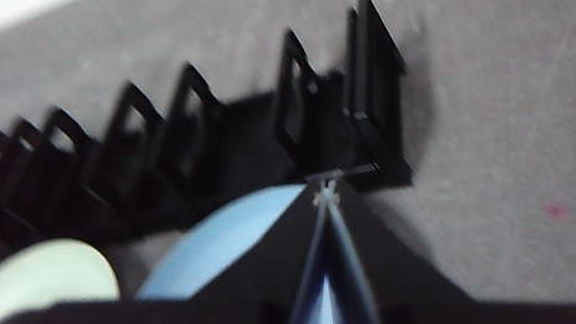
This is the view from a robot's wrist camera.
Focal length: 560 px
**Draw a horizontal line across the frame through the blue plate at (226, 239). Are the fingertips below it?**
No.

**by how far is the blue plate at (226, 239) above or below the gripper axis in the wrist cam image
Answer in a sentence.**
For the arm to point straight at the blue plate at (226, 239), its up/down shift in the gripper's own frame is 17.7 centimetres down.

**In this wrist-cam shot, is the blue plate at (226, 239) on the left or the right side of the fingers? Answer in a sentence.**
With respect to the fingers, the blue plate at (226, 239) is located on the left.

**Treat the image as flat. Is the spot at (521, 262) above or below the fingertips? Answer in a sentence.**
The spot at (521, 262) appears below the fingertips in the image.

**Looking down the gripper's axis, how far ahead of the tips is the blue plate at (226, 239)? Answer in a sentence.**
The axial distance from the jaws to the blue plate at (226, 239) is 21.8 centimetres.

